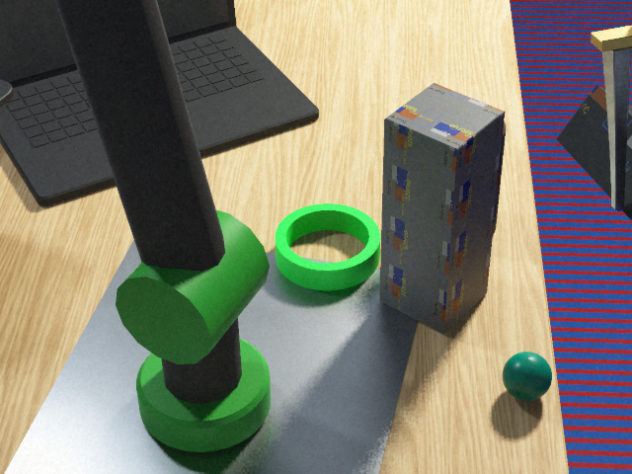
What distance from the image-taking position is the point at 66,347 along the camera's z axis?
1.068 metres

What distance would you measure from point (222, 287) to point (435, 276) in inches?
8.66

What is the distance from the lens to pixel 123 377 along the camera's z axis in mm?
1038

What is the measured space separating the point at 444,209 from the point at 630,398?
1419mm

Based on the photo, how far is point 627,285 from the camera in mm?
2530

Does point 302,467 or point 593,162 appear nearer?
point 593,162

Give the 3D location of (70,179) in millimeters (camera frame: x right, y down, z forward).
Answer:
(-242, -57, 1234)

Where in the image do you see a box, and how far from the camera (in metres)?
[438,204], 0.993 metres

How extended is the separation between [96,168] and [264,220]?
0.604 ft

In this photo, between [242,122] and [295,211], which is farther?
[242,122]

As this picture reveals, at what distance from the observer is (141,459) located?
38.18 inches

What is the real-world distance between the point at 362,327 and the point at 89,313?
24.1 centimetres

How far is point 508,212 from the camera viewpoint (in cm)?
120.3

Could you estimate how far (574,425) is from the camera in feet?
7.358

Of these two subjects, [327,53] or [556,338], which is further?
[556,338]

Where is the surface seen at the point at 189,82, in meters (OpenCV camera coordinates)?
(-0.139, -0.169, 1.368)

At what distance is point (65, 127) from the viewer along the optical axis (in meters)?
1.303

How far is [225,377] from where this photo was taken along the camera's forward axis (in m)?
0.960
